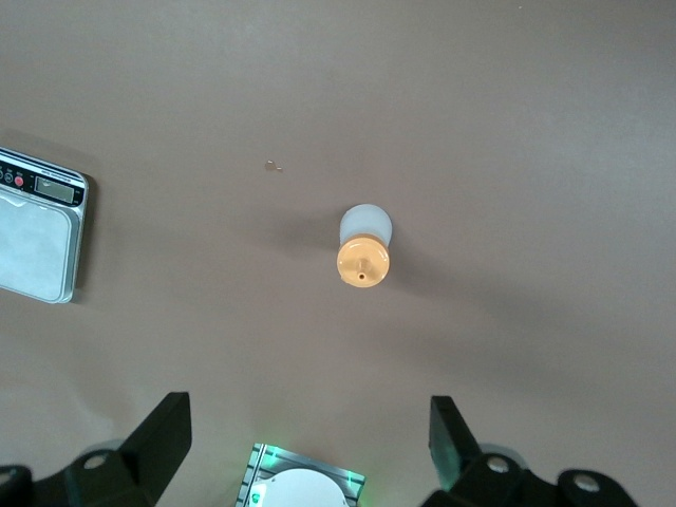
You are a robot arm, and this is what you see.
<question>how do i move the hand so it points straight at the bottle at (365,247), left/right and up/down
No need to be exact.</question>
<answer>4 cm right, 4 cm up.</answer>
<question>Would the hand remain short of the bottle at (365,247) following a 10 cm forward move along its axis? Write 1 for yes and 0 for no.</question>
<answer>1</answer>
